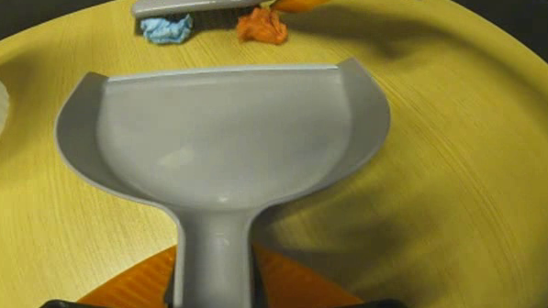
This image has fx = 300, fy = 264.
Estimate the real-world distance between the grey dustpan seen at (224, 134) and pixel (458, 194). Measure in cm. Reply in plain English. Roughly 17.3 cm.
So how far away from us is pixel (458, 194) in this picture, in cm? Reply in plain English. Somewhere near 17.8 cm.
Depth of the grey dustpan seen at (224, 134) from the viewer, in cm? Reply in plain English. Looks like 19.4 cm.
How far does pixel (427, 278) sit from pixel (53, 265), in cm? Reply in plain English. roughly 22.3 cm
Between pixel (458, 201) and pixel (427, 278), what's closest to the camera? Reply in plain English. Pixel (427, 278) is nearer.
At what distance from the camera does pixel (53, 265) appear, in cm? Reply in plain English. Its depth is about 12.8 cm.
How far off is pixel (102, 214) from whoever took this picture, in cm? Reply in plain English. Roughly 15.4 cm from the viewpoint.
Camera distance of pixel (419, 273), in cm? Reply in plain English. It's roughly 14.4 cm from the lens.
